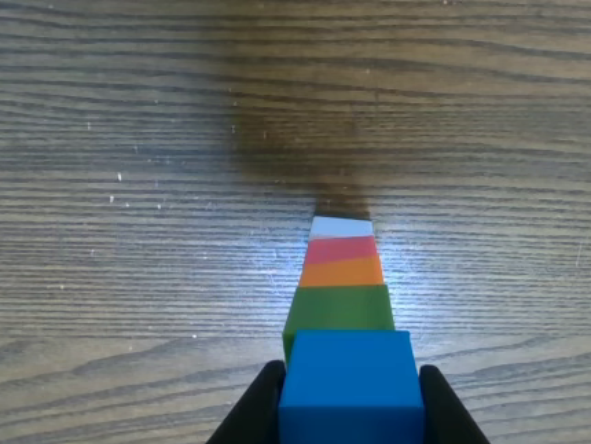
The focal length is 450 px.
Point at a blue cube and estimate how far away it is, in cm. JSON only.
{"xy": [349, 404], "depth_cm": 7.7}
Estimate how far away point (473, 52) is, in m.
0.180
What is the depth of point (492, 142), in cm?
19.1
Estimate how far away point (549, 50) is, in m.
0.180
